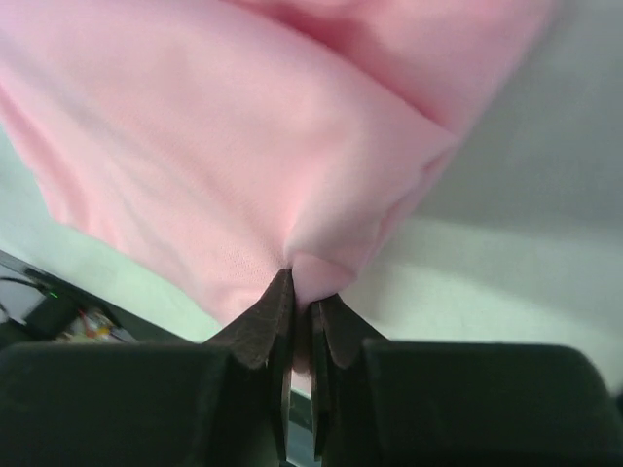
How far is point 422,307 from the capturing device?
185 mm

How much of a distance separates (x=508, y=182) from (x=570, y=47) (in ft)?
0.13

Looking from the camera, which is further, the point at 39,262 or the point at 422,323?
the point at 39,262

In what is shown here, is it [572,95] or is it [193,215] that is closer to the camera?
[572,95]

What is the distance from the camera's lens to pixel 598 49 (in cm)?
8.4

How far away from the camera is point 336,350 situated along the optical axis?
7.4 centimetres

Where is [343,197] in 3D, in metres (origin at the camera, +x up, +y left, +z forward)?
(0.009, -0.009, 0.102)

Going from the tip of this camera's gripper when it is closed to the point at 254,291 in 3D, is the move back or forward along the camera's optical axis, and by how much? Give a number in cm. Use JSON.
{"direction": "forward", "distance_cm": 2.9}

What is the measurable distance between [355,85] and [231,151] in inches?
1.96

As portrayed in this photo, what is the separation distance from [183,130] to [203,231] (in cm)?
4.8

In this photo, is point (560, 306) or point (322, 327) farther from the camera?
point (560, 306)

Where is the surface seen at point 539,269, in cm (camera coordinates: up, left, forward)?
(-1.3, -8.2, 13.5)

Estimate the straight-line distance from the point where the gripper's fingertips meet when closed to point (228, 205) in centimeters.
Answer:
4.0

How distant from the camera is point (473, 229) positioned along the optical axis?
136 mm

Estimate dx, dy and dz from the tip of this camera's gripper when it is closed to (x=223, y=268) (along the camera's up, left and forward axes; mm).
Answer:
(2, 37, 30)

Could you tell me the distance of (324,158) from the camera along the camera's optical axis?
0.11 meters

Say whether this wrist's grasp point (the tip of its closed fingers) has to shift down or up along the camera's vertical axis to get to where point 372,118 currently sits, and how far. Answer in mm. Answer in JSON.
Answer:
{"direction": "up", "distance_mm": 47}

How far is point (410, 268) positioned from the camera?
0.17 m

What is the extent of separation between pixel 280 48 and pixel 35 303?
26.59 inches

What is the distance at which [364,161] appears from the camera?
9.7 centimetres

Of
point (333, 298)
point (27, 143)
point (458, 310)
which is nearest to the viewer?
point (333, 298)

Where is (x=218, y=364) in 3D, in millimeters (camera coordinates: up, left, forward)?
(-12, 8, 34)

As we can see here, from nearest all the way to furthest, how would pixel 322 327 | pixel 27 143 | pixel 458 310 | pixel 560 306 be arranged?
1. pixel 322 327
2. pixel 560 306
3. pixel 458 310
4. pixel 27 143

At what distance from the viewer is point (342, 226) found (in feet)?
0.35

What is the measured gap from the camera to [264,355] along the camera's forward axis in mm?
68

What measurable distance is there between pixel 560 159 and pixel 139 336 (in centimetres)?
59.3

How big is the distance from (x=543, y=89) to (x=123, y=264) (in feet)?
1.17
